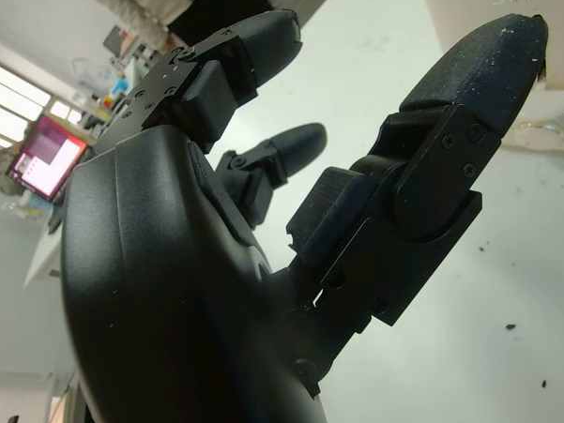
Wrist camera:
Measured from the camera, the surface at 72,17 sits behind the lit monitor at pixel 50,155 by 116.7 cm.
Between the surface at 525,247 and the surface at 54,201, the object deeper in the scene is the surface at 54,201.
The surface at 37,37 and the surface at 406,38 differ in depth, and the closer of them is the surface at 406,38.
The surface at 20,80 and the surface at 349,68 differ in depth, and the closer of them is the surface at 349,68.
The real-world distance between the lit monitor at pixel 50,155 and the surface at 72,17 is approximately 202.7 cm.
